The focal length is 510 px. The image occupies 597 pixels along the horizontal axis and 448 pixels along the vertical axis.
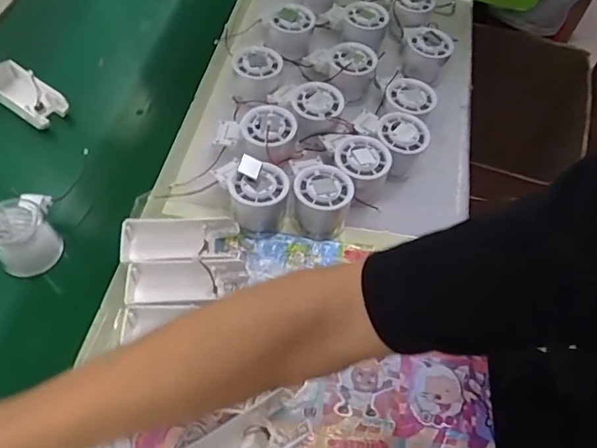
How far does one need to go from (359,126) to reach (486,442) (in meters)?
0.339

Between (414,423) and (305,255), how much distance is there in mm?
185

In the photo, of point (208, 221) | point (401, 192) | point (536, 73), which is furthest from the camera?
point (536, 73)

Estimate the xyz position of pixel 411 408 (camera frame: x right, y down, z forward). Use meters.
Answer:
(0.098, 0.161, 0.442)

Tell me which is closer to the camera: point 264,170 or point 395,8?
point 264,170

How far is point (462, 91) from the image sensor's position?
662mm

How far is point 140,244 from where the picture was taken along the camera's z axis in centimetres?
50.4

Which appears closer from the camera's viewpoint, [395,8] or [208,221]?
[208,221]

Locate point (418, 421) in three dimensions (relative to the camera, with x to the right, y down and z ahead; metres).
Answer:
(0.103, 0.170, 0.437)

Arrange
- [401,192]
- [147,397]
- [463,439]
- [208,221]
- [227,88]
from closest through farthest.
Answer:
1. [147,397]
2. [463,439]
3. [208,221]
4. [401,192]
5. [227,88]

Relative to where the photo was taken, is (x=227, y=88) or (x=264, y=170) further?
(x=227, y=88)

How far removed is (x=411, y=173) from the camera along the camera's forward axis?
57.7 centimetres

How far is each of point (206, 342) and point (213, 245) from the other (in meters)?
0.212

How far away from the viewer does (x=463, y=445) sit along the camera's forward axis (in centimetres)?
43.1

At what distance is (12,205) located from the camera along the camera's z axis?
48.3 centimetres

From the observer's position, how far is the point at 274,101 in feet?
1.933

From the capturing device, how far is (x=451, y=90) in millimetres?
653

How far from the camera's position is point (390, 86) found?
585mm

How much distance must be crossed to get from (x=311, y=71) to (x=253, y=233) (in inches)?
9.33

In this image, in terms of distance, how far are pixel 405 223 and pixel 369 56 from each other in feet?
0.703

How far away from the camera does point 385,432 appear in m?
0.430

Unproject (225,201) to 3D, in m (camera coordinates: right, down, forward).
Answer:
(-0.076, -0.023, 0.528)

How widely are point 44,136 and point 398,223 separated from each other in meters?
0.425
